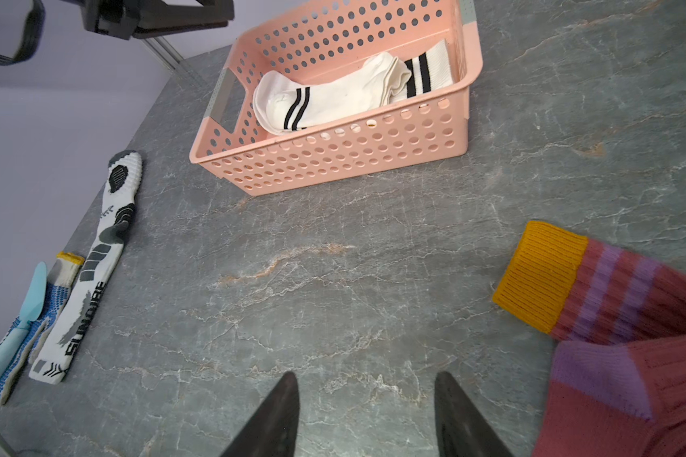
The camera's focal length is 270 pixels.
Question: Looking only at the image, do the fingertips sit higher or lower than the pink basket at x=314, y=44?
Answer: The fingertips are lower in the image.

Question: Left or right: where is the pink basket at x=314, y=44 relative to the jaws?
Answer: Pretty sure it's left.

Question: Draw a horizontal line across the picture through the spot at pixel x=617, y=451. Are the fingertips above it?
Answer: Yes.

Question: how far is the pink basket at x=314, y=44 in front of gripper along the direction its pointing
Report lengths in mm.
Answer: Still 361 mm.

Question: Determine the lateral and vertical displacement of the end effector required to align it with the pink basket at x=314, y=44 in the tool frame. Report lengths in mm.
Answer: It's 68 mm to the left and 138 mm up in the gripper's frame.

